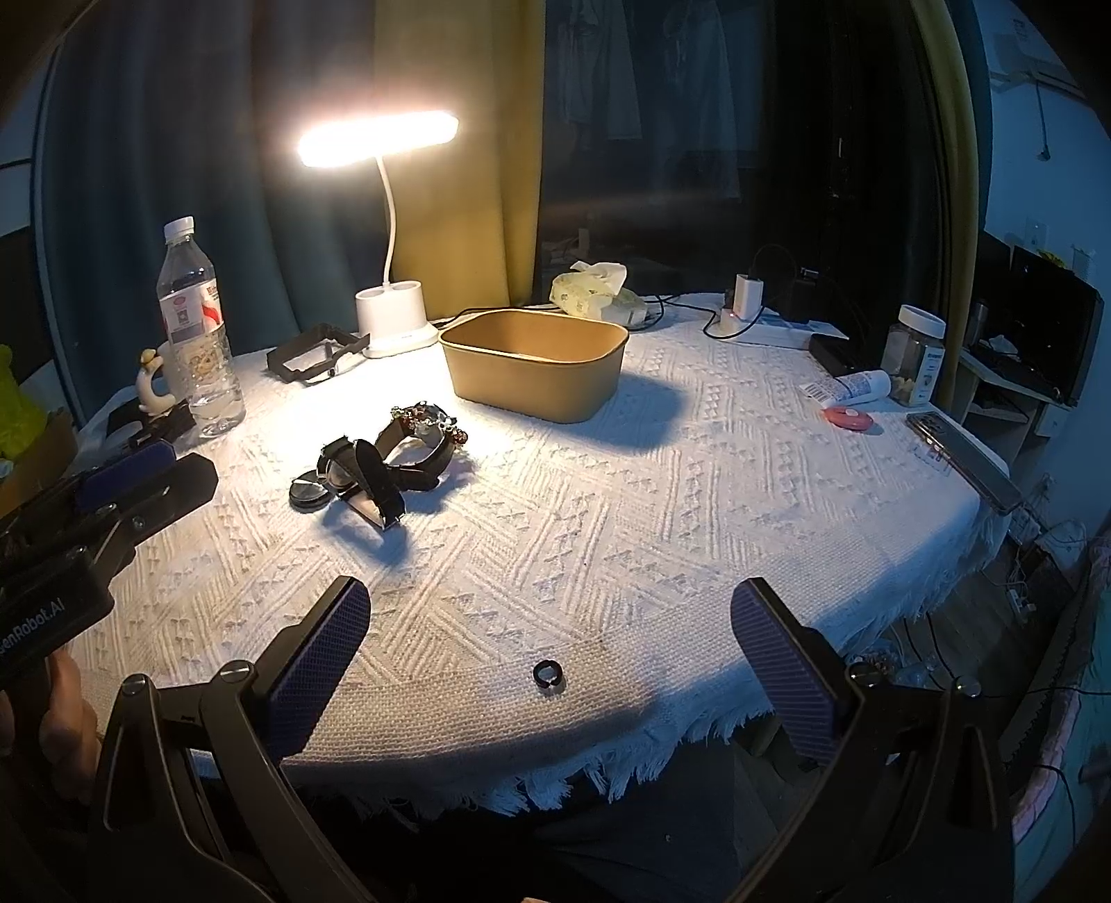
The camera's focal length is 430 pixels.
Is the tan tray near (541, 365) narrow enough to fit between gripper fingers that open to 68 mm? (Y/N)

N

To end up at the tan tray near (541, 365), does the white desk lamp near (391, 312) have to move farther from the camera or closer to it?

closer

